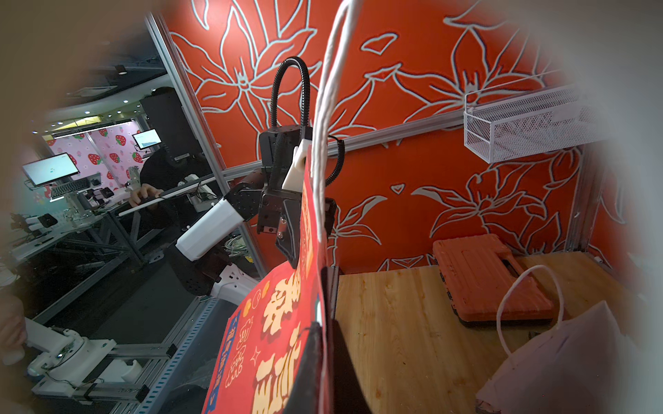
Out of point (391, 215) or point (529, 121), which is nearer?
point (529, 121)

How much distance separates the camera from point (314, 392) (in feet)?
0.201

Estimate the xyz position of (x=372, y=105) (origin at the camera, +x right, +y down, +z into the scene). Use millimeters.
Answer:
(128, -242, 624)

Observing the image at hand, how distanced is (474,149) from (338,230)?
457 millimetres

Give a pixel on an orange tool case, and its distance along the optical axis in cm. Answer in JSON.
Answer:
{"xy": [488, 279], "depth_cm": 60.1}

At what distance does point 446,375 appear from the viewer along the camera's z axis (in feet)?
1.611

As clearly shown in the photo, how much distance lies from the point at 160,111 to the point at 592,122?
43.65 inches

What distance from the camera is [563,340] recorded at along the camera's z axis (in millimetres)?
279

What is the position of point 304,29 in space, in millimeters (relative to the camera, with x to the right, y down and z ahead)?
(-50, -395, 571)

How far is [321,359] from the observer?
0.072 meters

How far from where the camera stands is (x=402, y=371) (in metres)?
0.519

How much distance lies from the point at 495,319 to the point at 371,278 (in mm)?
344

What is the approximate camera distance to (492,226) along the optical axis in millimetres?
731

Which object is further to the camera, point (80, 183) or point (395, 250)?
point (80, 183)

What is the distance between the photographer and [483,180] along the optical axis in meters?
0.673

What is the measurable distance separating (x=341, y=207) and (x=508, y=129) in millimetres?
467

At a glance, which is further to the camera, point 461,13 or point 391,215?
point 391,215

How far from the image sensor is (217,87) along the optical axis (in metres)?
0.659
